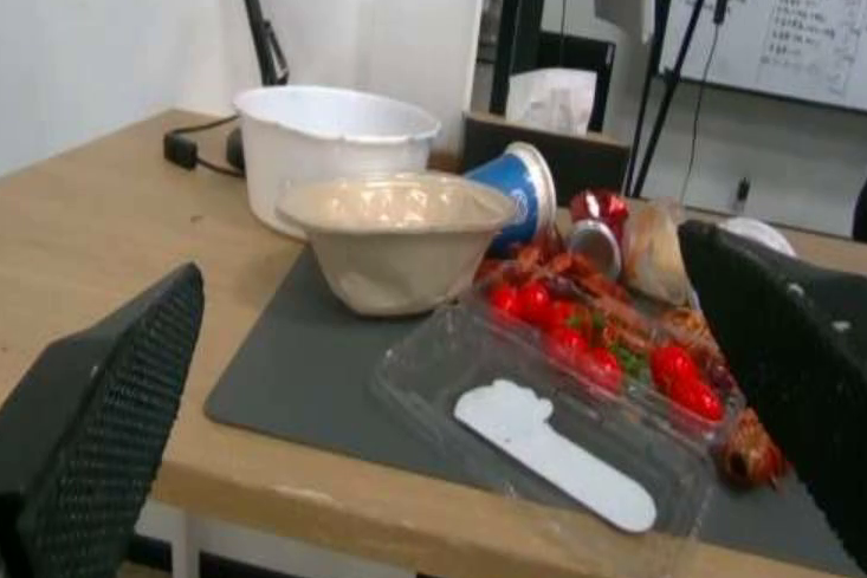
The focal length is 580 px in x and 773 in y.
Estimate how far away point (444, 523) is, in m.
0.29
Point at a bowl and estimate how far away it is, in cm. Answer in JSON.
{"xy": [399, 242], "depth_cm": 41.9}
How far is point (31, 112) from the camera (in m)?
0.98
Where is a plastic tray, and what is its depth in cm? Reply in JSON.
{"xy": [461, 349], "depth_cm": 41.6}
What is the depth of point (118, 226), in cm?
54.2
